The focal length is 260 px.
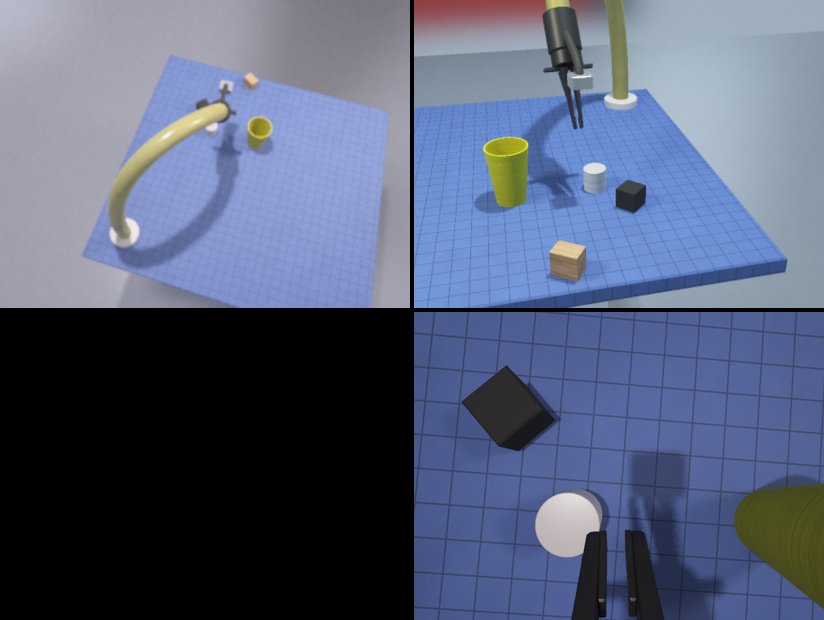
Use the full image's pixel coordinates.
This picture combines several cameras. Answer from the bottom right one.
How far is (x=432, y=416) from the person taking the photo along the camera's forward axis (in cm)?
21.9

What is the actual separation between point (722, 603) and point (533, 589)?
0.159 m

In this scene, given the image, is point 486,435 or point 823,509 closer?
point 823,509

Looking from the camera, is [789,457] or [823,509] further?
[789,457]

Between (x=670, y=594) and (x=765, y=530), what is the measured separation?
0.324 feet

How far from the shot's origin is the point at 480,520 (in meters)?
0.218

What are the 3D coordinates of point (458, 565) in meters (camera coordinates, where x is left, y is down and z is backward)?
(0.133, 0.082, -0.216)

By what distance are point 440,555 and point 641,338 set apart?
0.250 meters

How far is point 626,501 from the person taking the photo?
22.1 cm

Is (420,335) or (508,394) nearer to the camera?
(508,394)

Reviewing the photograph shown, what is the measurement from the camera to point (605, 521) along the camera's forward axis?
0.722 feet

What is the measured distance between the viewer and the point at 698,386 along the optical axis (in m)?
0.226

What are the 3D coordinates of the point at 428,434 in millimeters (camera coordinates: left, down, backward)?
(160, -26, -219)

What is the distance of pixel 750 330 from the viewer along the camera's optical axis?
22.8 cm

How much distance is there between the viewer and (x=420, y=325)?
0.727 ft

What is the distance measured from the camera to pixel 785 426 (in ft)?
0.743

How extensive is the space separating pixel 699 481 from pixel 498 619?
0.204 metres
